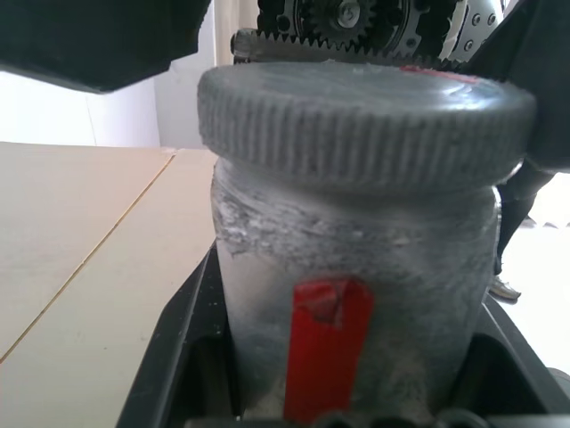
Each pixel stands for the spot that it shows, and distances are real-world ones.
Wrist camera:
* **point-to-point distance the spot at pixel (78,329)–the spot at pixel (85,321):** 9 mm
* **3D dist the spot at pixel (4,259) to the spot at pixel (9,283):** 49 mm
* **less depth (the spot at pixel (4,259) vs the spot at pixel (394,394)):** the spot at pixel (394,394)
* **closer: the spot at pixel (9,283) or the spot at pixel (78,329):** the spot at pixel (78,329)
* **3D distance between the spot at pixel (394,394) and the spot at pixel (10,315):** 355 mm
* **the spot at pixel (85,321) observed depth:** 297 mm
